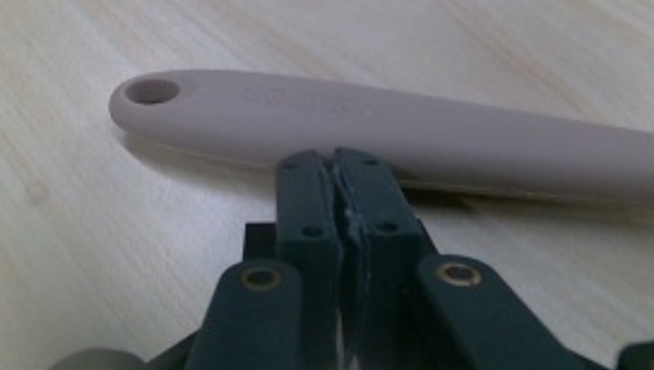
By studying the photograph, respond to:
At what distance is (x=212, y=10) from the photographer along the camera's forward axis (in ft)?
0.46

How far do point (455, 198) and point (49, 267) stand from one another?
0.09 meters

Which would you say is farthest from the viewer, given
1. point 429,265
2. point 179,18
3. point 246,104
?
point 179,18

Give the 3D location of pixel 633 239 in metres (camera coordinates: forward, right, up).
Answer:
(0.114, 0.063, -0.011)

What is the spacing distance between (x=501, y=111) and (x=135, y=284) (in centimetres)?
8.0

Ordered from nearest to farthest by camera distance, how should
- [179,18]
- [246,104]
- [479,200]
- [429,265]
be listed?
[429,265] < [246,104] < [479,200] < [179,18]

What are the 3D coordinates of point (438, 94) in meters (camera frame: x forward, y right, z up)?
(0.128, 0.027, 0.022)

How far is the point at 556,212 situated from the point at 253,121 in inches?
2.70

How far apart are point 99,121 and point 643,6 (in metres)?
0.14

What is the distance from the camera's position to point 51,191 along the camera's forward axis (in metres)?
0.12

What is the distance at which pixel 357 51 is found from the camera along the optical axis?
13.3 centimetres

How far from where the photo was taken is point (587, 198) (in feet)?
0.32

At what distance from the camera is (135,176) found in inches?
4.60

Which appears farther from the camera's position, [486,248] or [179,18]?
[179,18]

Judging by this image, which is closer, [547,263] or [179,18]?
[547,263]

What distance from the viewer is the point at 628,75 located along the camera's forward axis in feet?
0.43

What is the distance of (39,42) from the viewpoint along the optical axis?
13.3cm

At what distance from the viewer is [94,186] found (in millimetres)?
116

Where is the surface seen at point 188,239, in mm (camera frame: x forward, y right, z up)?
(111, -30, -12)

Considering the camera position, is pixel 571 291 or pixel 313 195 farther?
pixel 571 291

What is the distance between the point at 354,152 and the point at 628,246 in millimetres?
64

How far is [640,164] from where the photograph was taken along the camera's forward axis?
9.1 cm
